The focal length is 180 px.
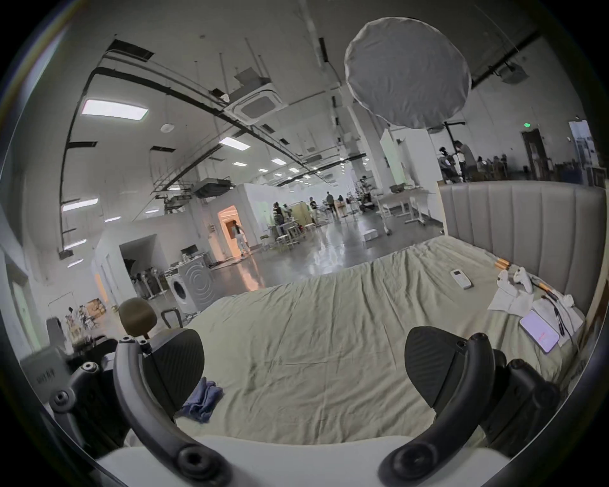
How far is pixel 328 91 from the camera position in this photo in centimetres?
494.3

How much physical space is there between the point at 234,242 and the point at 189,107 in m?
5.913

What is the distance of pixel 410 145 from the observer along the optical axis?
9.219 feet

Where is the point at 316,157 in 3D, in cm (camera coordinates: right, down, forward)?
(53.7, -404.1, 780.6)

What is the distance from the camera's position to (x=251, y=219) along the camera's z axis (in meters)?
7.470

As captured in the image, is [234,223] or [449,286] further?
[234,223]

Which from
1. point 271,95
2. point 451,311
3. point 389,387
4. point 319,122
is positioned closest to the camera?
point 389,387

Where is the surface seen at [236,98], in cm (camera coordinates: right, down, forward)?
(-126.8, -268.6, 246.5)

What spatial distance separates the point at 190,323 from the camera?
111.3 centimetres

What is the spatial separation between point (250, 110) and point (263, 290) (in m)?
3.476

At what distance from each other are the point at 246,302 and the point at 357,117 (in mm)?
6598

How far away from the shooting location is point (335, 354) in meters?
0.517

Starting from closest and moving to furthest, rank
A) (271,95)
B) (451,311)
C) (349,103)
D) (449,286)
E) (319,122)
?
(451,311), (449,286), (271,95), (349,103), (319,122)

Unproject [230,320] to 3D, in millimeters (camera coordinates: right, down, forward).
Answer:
(-466, 480, 1000)

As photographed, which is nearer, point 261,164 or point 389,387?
point 389,387

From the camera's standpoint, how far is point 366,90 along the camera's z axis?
0.888 meters

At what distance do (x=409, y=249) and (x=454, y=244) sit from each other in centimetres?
31.9

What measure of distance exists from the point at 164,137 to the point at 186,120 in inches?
43.00

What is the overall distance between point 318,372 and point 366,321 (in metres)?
0.267

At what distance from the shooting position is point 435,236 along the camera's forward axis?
2252mm

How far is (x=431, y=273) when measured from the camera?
719 millimetres

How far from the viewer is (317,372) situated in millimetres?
463

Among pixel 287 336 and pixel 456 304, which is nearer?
pixel 456 304
